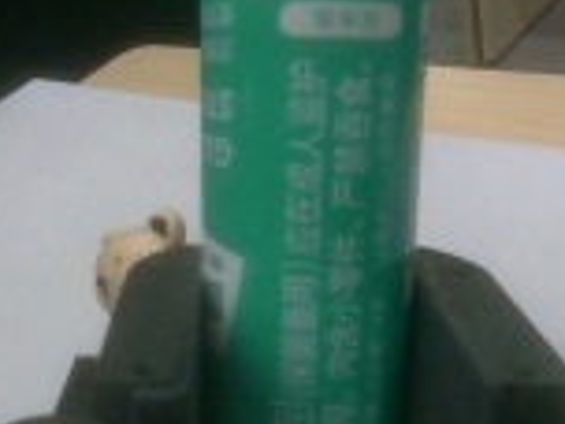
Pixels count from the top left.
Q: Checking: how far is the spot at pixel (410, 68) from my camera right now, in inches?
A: 2.9
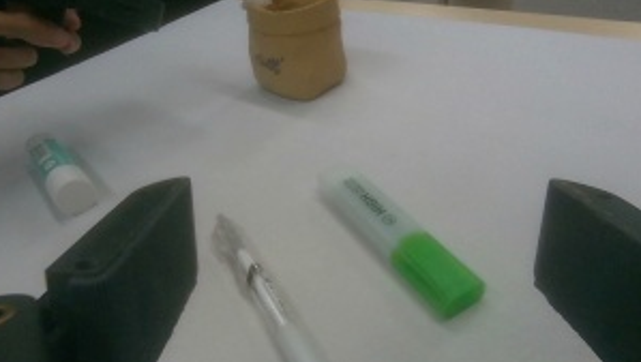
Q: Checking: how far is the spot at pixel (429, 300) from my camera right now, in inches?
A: 8.2
